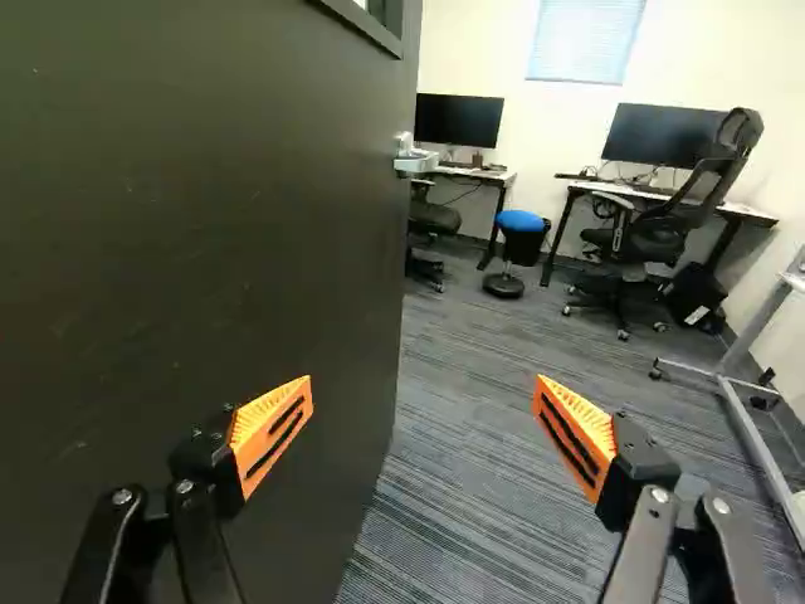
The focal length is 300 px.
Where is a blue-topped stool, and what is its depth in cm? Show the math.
Pixel: (523, 229)
Endpoints: (495, 294), (526, 212)
Apparent size = √((526 − 495)² + (294 − 212)²) = 88 px
Real size ≈ 59.5 cm
Distance from the camera = focal length × real size ÷ apparent size = 300 × 59.5 ÷ 88 = 202.8 cm
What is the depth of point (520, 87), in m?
2.45
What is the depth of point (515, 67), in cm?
240.4
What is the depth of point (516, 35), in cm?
231.6
